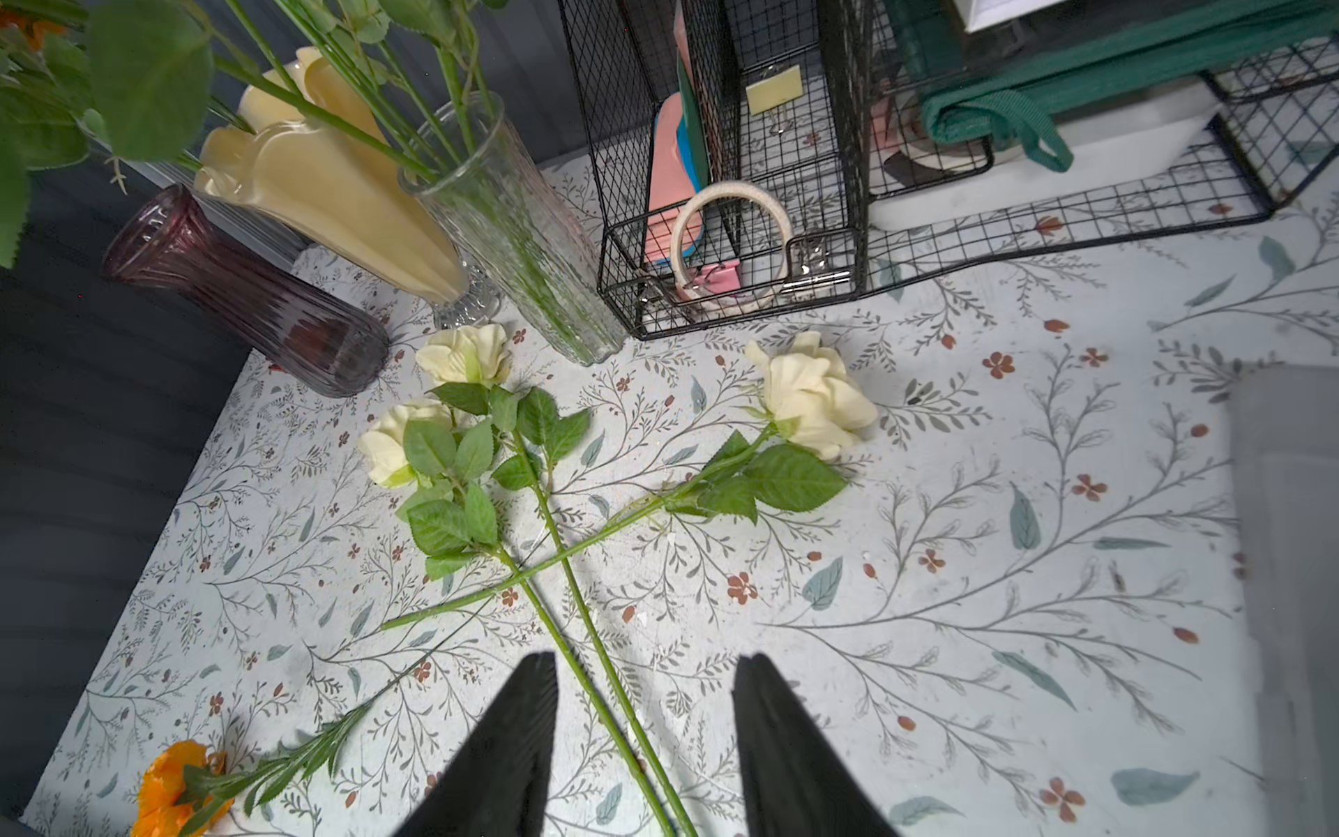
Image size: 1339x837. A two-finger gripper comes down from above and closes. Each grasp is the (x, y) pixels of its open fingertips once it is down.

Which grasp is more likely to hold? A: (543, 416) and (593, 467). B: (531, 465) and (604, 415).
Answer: A

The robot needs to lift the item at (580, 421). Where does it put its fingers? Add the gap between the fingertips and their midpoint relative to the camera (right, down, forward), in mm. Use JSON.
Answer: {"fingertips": [[564, 412], [575, 473]], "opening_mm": 57, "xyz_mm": [-68, 25, 399]}

